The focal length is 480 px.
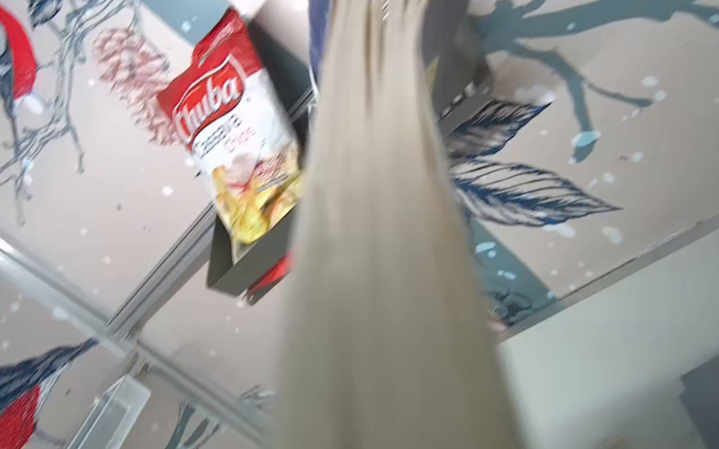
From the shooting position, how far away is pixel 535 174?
60.8 cm

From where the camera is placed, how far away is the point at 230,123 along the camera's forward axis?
52.3 centimetres

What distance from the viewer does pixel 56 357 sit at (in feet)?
2.77

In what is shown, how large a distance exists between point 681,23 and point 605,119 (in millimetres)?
117

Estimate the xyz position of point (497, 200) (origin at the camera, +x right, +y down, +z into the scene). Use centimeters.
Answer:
(18.3, -3.3, 64.1)

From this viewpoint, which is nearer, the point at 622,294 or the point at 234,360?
the point at 622,294

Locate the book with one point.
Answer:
(378, 248)

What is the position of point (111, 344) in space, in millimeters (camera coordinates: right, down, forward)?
(-457, 200, 904)

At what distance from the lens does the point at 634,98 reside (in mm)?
528

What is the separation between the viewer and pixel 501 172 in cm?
61.6

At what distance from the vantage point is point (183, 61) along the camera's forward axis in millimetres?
603

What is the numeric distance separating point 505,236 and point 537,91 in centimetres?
20.1

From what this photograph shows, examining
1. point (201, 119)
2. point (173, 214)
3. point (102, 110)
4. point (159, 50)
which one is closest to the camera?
point (201, 119)

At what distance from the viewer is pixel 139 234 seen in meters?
0.79

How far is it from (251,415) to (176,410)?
0.480 feet

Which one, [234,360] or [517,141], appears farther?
[234,360]

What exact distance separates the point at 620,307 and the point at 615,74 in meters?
0.26

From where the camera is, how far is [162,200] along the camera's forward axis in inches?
29.33
